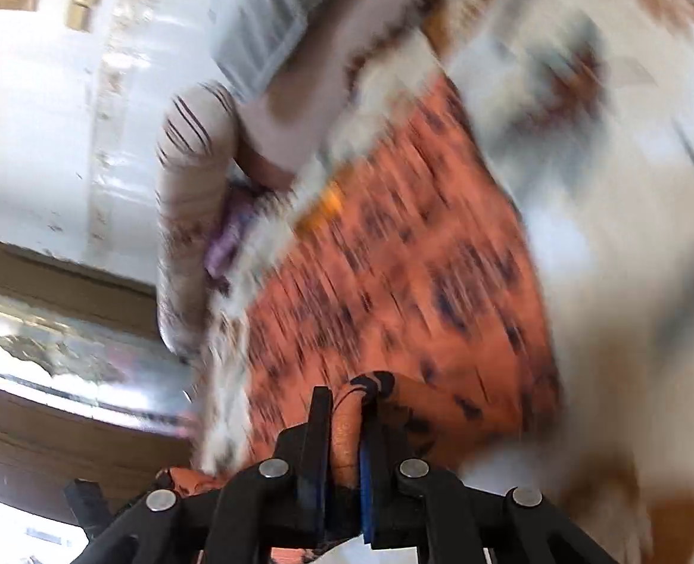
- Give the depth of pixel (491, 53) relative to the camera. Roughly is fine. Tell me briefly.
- Maybe 27 cm.
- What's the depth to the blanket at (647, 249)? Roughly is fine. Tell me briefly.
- Roughly 13 cm from the viewpoint.
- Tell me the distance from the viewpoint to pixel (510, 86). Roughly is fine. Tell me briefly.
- About 24 cm.
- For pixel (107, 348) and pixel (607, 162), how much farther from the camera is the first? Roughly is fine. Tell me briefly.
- Looks like 100 cm.
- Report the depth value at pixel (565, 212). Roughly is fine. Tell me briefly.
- Depth: 18 cm.
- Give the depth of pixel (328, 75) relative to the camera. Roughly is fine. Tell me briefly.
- 53 cm from the camera.
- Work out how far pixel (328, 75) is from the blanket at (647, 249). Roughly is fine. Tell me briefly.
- Around 54 cm, point to point.
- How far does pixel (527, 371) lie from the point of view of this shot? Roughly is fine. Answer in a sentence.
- It's about 17 cm away.
